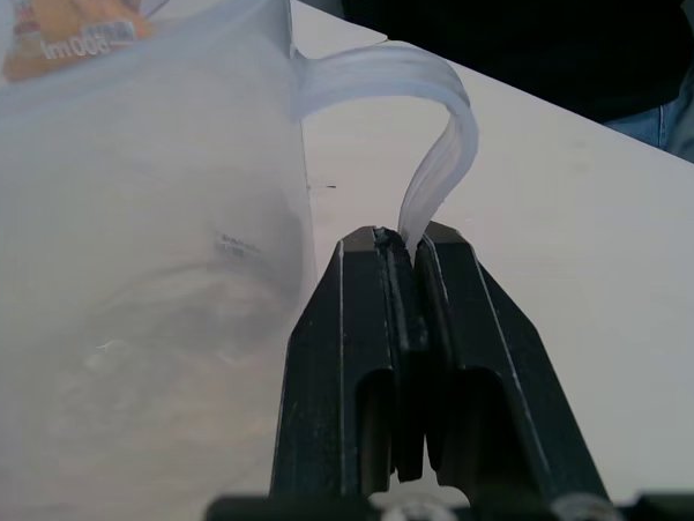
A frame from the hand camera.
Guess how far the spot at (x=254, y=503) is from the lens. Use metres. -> 0.052 metres
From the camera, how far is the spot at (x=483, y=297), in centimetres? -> 6.4 centimetres
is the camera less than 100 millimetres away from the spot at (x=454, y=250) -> yes
